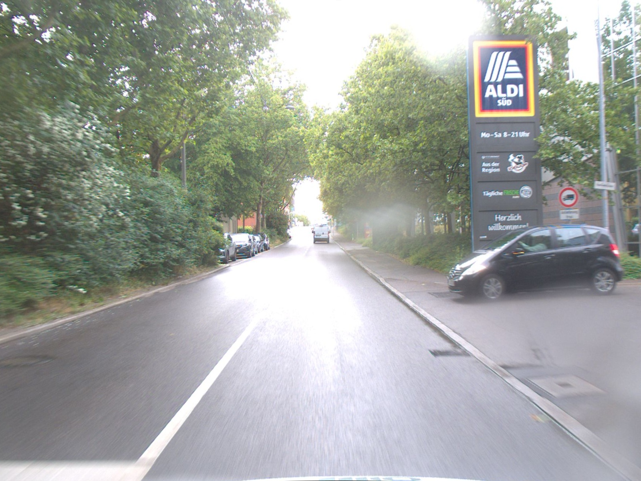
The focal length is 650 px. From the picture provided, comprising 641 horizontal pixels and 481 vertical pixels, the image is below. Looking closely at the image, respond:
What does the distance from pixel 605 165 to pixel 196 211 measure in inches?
560

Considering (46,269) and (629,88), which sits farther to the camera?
(629,88)

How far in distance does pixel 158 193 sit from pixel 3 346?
1036 centimetres

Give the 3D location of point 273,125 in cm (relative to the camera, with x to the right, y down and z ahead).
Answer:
(-478, -1114, 6572)

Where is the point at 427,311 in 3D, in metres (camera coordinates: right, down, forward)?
(2.19, 1.38, 13.16)

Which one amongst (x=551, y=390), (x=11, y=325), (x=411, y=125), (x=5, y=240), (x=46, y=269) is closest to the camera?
(x=551, y=390)

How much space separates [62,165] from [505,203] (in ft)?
46.3

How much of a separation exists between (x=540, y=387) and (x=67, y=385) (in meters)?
4.91

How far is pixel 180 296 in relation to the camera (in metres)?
16.9

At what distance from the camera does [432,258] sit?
26.7 metres

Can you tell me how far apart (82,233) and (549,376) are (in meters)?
10.4

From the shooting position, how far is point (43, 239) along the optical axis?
1262cm

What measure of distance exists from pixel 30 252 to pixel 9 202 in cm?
142

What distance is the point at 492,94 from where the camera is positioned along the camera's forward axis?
69.5 feet

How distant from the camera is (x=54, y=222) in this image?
1286 cm

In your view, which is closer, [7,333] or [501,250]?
[7,333]

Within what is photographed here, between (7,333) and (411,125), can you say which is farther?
(411,125)

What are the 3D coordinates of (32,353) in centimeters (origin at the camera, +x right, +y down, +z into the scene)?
(-377, 141, 858)

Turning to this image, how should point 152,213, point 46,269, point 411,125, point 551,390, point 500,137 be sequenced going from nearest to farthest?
1. point 551,390
2. point 46,269
3. point 152,213
4. point 500,137
5. point 411,125

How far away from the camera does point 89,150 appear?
12.3m

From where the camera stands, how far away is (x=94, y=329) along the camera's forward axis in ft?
35.8

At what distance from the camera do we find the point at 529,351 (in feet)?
27.7

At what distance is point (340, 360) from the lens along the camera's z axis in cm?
809
